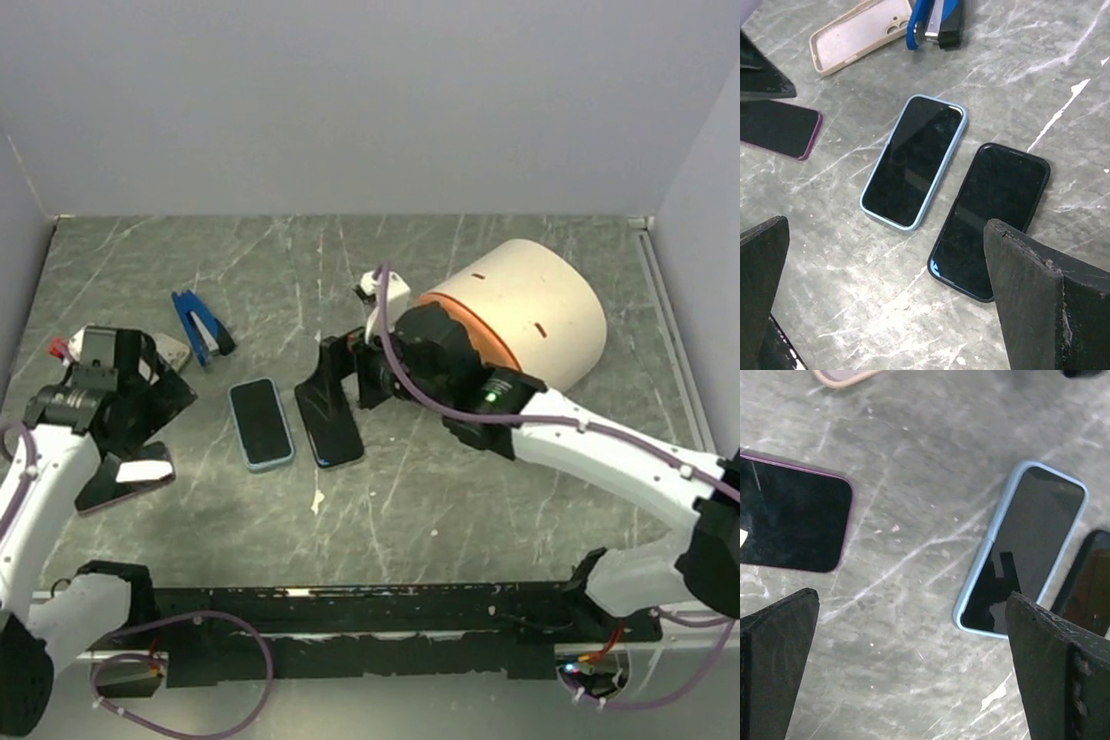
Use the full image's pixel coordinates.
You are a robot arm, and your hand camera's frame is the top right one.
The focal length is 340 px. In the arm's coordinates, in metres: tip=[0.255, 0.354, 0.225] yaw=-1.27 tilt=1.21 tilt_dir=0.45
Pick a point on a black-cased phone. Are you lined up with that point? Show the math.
Black-cased phone: at (1001, 185)
Where the gripper would land, going straight down: (970, 261)
Error right in the picture ≈ 0.037 m
Error up in the picture ≈ 0.073 m
Picture right, in the arm's axes = (cos(yaw), sin(yaw)) = (cos(-1.27), sin(-1.27)) = (0.296, -0.955)
Picture up, in the arm's axes = (-sin(yaw), cos(yaw)) = (0.955, 0.296)
Move = error right × picture right + error up × picture up = 0.037 × (0.296, -0.955) + 0.073 × (0.955, 0.296) = (0.081, -0.014) m
Goal = tip + move = (0.255, 0.354) + (0.081, -0.014) = (0.336, 0.340) m
Distance to move = √(0.081² + (-0.014)²) = 0.082 m
Lined up (within 0.02 m)? 0.082 ≥ 0.02, so no
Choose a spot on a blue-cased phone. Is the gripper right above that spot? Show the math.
Blue-cased phone: at (914, 162)
Where the gripper would land, going straight down: (970, 261)
Error right in the picture ≈ -0.053 m
Error up in the picture ≈ 0.110 m
Picture right, in the arm's axes = (cos(yaw), sin(yaw)) = (cos(-1.27), sin(-1.27)) = (0.296, -0.955)
Picture up, in the arm's axes = (-sin(yaw), cos(yaw)) = (0.955, 0.296)
Move = error right × picture right + error up × picture up = -0.053 × (0.296, -0.955) + 0.110 × (0.955, 0.296) = (0.089, 0.083) m
Goal = tip + move = (0.255, 0.354) + (0.089, 0.083) = (0.344, 0.437) m
Distance to move = √(0.089² + 0.083²) = 0.122 m
Lined up (within 0.02 m)? 0.122 ≥ 0.02, so no
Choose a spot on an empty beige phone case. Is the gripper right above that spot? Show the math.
Empty beige phone case: at (860, 34)
Where the gripper would land, going straight down: (970, 261)
Error right in the picture ≈ -0.129 m
Error up in the picture ≈ 0.310 m
Picture right, in the arm's axes = (cos(yaw), sin(yaw)) = (cos(-1.27), sin(-1.27)) = (0.296, -0.955)
Picture up, in the arm's axes = (-sin(yaw), cos(yaw)) = (0.955, 0.296)
Move = error right × picture right + error up × picture up = -0.129 × (0.296, -0.955) + 0.310 × (0.955, 0.296) = (0.258, 0.215) m
Goal = tip + move = (0.255, 0.354) + (0.258, 0.215) = (0.513, 0.569) m
Distance to move = √(0.258² + 0.215²) = 0.336 m
Lined up (within 0.02 m)? 0.336 ≥ 0.02, so no
